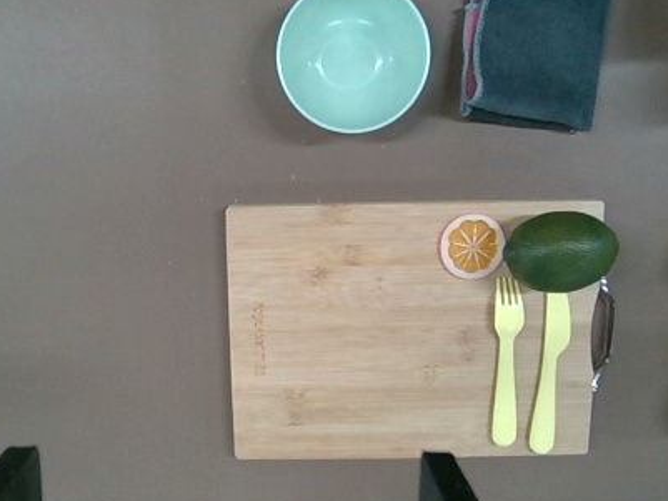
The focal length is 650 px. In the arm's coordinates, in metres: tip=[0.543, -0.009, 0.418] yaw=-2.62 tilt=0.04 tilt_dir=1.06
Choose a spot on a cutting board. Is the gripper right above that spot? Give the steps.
Cutting board: at (383, 330)
Spot straight below the gripper: (278, 237)
Gap right in the image ≈ 0.093 m
Gap up in the image ≈ -0.086 m
Image right, in the arm's axes = (cos(yaw), sin(yaw)) = (cos(-2.62), sin(-2.62)) = (-0.867, -0.498)
Image up, in the arm's axes = (-sin(yaw), cos(yaw)) = (0.498, -0.867)
Move = gap right × image right + gap up × image up = 0.093 × (-0.867, -0.498) + (-0.086) × (0.498, -0.867) = (-0.123, 0.028) m
New position = tip + move = (0.543, -0.009) + (-0.123, 0.028) = (0.420, 0.019) m
Length of the move = √((-0.123)² + 0.028²) = 0.126 m
Lined up (within 0.02 m)? 0.126 ≥ 0.02, so no
